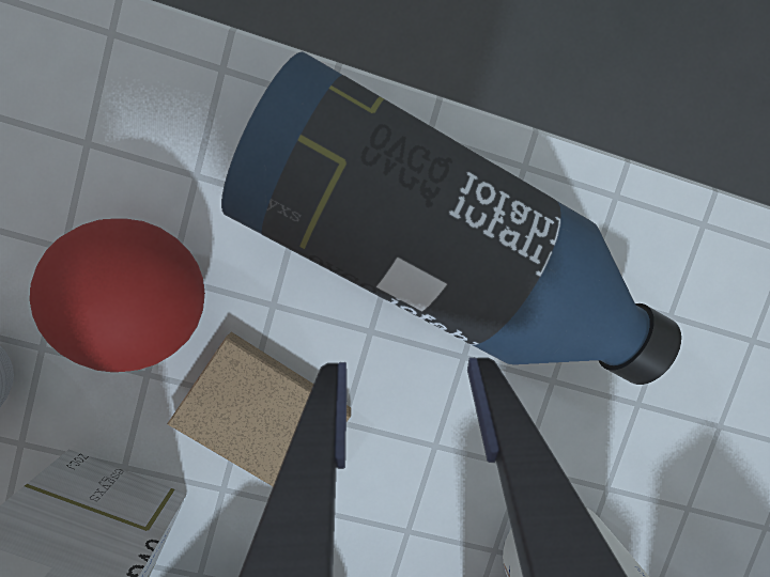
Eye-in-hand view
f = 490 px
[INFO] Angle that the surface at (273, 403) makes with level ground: 0°
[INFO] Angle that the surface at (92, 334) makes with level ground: 21°
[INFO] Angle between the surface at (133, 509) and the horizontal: 90°
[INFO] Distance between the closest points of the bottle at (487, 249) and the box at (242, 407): 5.0 centimeters
